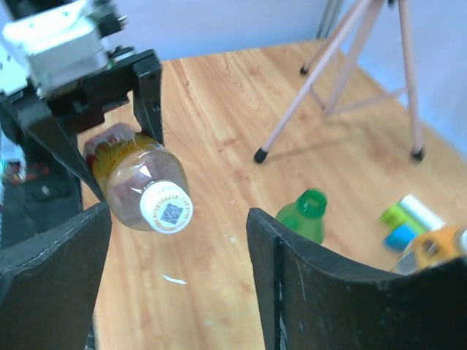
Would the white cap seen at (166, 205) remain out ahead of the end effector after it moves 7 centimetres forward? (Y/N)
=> N
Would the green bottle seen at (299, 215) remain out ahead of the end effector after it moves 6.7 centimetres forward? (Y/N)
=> Y
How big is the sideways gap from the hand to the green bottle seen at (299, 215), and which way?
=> right: 12.4 centimetres
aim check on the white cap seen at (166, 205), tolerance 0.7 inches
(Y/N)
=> N
